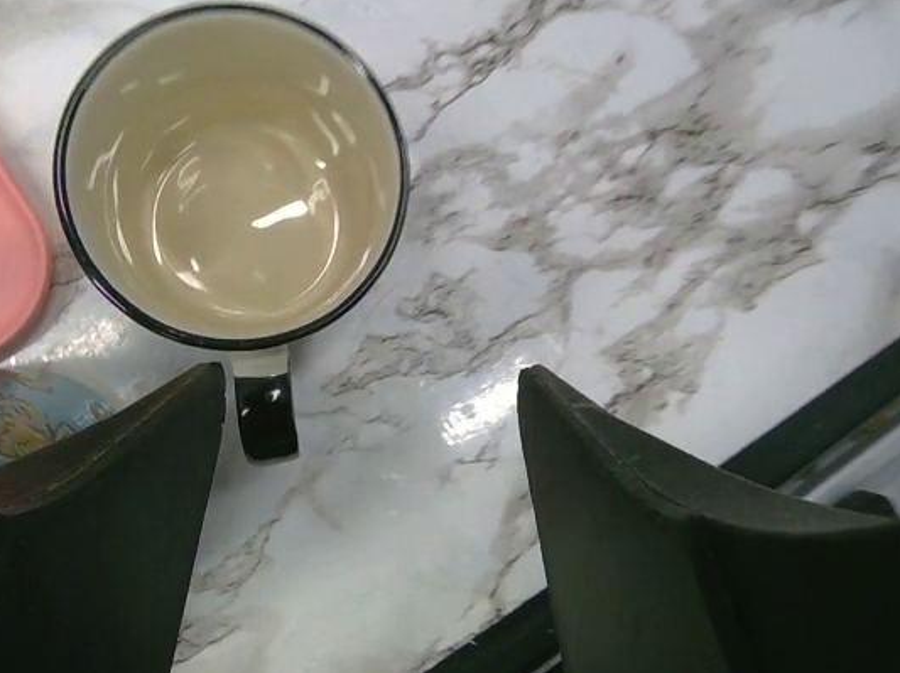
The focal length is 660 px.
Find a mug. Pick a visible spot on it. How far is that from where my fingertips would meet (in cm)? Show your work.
Where the fingertips would meet: at (369, 383), depth: about 14.9 cm
Mug: at (233, 156), depth: about 25.2 cm
Forward = object depth - fingertip depth = 25.2 - 14.9 = 10.3 cm
Right of the fingertips: about -5.6 cm
Down from the fingertips: about -7.4 cm
Straight-line distance = sqrt(forward^2 + right^2 + down^2) = sqrt(10.3^2 + (-5.6)^2 + (-7.4)^2) = 13.9 cm
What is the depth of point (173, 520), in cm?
11.8
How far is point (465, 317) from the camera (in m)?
0.266
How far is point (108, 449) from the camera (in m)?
0.096
